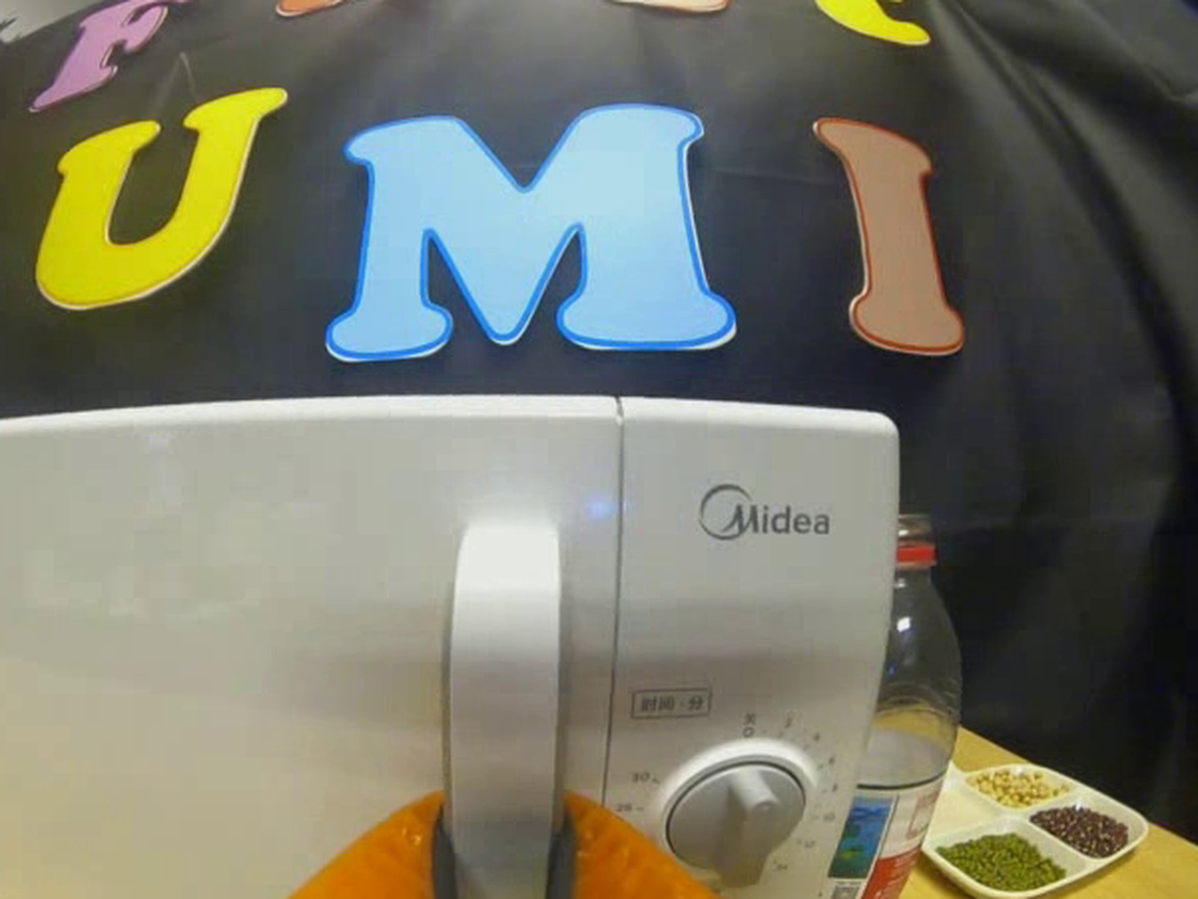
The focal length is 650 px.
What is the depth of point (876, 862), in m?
0.180
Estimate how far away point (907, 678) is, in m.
0.185
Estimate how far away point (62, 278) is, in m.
0.533
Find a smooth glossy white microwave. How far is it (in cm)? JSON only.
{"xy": [166, 656], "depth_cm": 14.4}
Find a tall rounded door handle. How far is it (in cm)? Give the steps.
Position in the image: (505, 738)
Edges: (447, 769), (557, 771)
Apparent size = √((557 − 447)² + (771 − 769)²) = 110 px
Actual size ≈ 2.0 cm
Depth = focal length × actual size / apparent size = 650 × 2.0 / 110 = 11.8 cm
